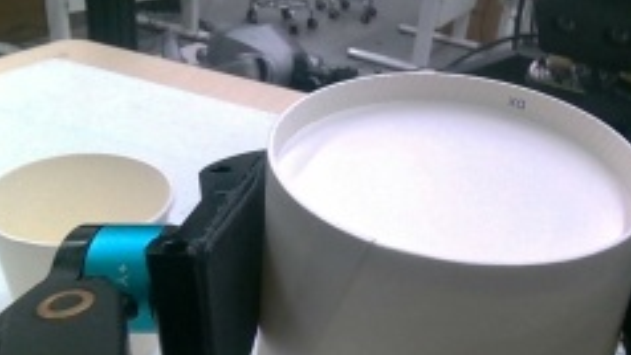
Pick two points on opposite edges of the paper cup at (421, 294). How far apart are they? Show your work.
True size ≈ 5.2 cm
Edge pixels: (266, 283), (623, 310)
Apparent size = √((623 - 266)² + (310 - 283)²) = 358 px
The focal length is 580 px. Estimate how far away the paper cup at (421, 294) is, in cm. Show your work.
Distance from the camera = focal length · true size / apparent size = 580 · 5.2 / 358 = 8.4 cm
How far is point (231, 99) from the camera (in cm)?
56.9
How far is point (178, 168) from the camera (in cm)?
41.8
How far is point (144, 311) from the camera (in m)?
0.080
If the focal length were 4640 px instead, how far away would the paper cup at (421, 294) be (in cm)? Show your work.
Distance from the camera = focal length · true size / apparent size = 4640 · 5.2 / 358 = 67.4 cm
